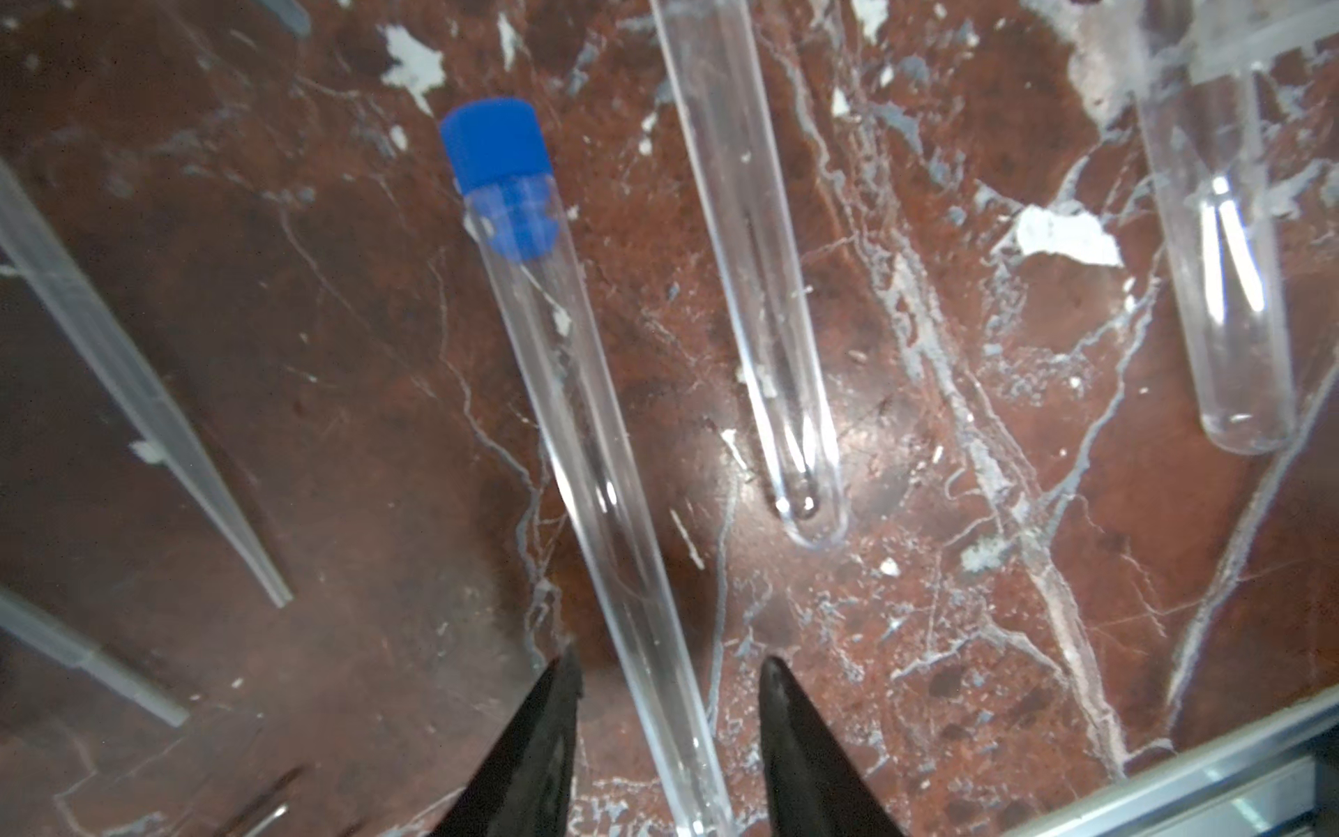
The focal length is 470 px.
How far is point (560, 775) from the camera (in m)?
0.083
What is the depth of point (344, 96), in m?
0.080
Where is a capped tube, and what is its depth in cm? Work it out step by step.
Pixel: (579, 405)
Opposite edges: (557, 482), (634, 460)
Size in the image = √((634 − 557)² + (482 − 460)²) = 80 px
Real size ≈ 1.7 cm
Depth = focal length × real size ÷ size in the image = 470 × 1.7 ÷ 80 = 10.0 cm
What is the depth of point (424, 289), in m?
0.088
